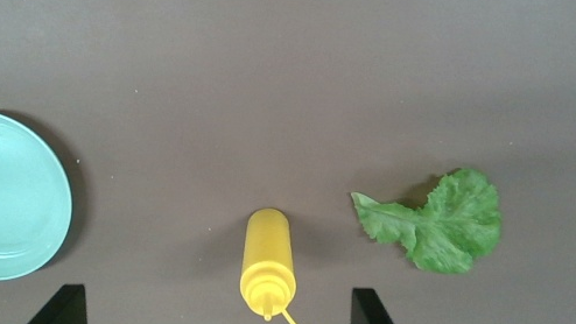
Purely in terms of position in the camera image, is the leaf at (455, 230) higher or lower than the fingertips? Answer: higher
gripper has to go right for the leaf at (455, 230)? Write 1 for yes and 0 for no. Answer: 1
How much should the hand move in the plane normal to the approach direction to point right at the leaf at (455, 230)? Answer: right: 23.9 centimetres; down: 8.6 centimetres
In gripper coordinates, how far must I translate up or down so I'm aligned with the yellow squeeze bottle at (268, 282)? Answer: down: 8.4 centimetres
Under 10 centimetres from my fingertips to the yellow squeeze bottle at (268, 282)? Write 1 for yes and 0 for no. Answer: 0
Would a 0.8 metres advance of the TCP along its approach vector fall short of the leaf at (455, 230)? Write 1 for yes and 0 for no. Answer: 0
